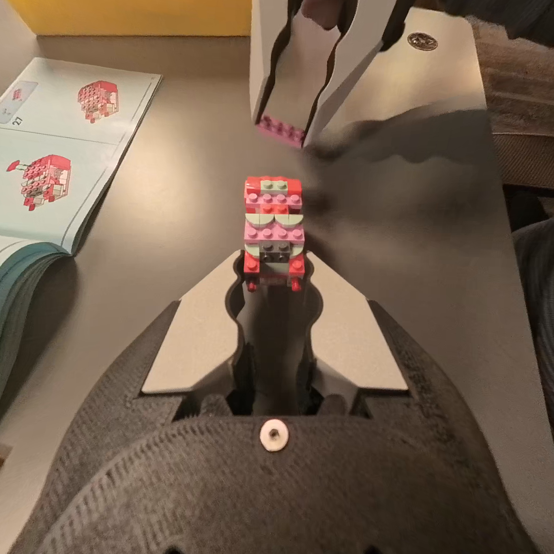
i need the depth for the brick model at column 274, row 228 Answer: Looks like 0.124 meters.
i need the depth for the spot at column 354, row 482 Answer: Looks like 0.044 meters.
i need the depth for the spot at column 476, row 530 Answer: Looks like 0.039 meters.
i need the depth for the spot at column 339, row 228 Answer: Looks like 0.177 meters.
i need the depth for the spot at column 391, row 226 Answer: Looks like 0.181 meters.
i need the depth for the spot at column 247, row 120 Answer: Looks like 0.212 meters.
